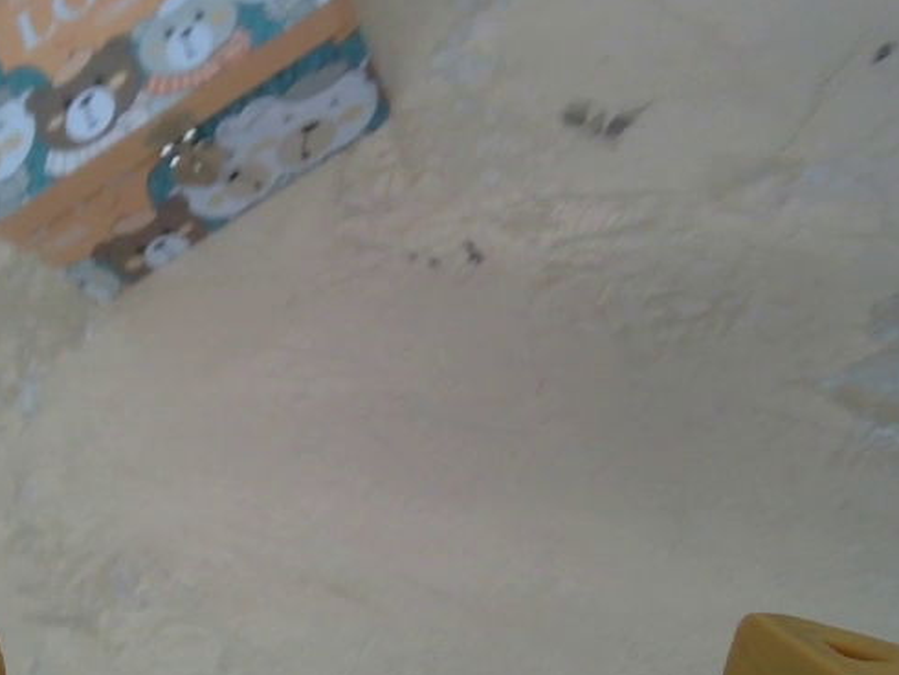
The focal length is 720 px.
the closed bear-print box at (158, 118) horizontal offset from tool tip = Left: 7.8 cm
